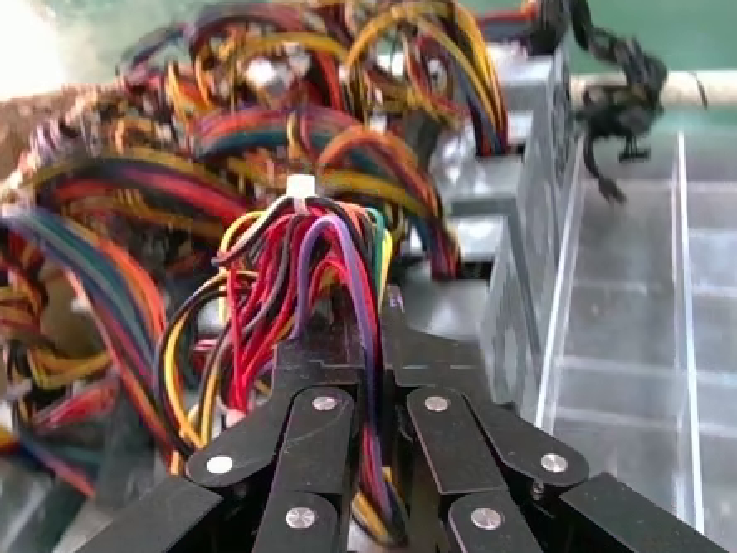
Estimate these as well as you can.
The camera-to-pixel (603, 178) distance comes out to 21.1 inches.
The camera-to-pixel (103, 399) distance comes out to 9.8 inches.
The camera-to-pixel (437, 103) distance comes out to 15.1 inches.
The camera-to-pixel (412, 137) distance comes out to 14.6 inches.
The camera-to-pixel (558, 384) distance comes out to 16.6 inches.
